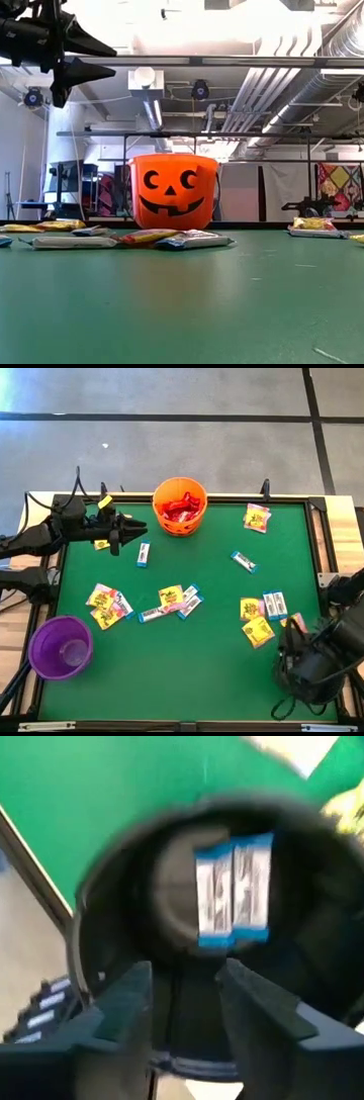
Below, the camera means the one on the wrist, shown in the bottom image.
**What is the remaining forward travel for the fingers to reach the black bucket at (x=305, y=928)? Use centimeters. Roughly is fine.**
15 cm

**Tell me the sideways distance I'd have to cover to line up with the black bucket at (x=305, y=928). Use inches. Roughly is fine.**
right by 4 in

